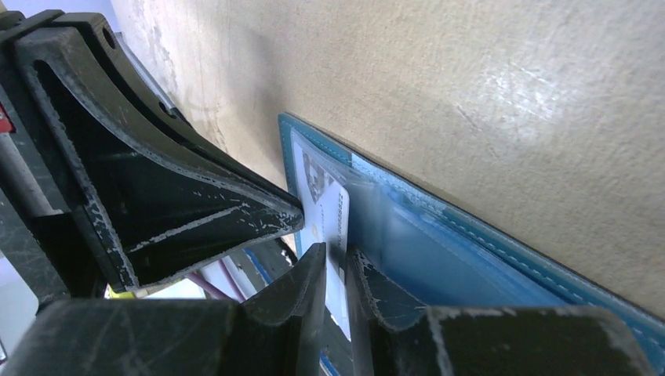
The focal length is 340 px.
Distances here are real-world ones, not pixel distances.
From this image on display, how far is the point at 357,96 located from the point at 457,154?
4.2cm

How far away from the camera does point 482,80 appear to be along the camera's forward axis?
0.079 meters

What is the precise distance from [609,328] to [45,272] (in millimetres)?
149

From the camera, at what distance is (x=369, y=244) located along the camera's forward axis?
0.454 ft

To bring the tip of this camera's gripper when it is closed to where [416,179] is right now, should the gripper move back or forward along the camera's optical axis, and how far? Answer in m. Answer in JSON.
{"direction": "back", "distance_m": 0.039}

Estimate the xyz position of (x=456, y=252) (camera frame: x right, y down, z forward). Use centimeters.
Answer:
(3.6, 1.8, 10.3)

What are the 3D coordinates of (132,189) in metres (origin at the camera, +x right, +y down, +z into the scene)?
(-0.080, -0.001, 0.131)

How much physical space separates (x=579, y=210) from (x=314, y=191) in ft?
0.343

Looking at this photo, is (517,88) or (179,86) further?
(179,86)

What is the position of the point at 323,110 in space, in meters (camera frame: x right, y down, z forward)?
(-0.006, -0.033, 0.137)

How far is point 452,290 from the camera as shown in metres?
0.111

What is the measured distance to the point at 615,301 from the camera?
7.2 cm

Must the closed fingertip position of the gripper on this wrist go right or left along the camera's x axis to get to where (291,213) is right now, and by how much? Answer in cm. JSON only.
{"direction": "left", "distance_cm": 2.1}

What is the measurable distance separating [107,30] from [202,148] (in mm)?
54

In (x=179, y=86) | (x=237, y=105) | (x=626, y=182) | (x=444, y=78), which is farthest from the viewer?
(x=179, y=86)

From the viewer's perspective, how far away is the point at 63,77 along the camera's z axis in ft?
0.304

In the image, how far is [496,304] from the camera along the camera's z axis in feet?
0.322

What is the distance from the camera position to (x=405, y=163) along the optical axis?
11.1 cm

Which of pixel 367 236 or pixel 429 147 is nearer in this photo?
pixel 429 147

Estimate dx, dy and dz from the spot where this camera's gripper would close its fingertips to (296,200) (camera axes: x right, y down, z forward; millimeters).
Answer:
(-20, -22, 28)

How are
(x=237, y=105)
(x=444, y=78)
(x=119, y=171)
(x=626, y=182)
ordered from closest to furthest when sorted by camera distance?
(x=626, y=182), (x=444, y=78), (x=119, y=171), (x=237, y=105)

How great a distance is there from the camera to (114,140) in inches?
4.49

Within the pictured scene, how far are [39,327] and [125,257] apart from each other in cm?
11.5

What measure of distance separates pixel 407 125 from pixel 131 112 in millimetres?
94

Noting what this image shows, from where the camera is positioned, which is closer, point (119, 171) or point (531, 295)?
point (531, 295)

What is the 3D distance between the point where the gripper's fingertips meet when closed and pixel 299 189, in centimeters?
4.1

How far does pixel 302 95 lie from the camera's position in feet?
0.480
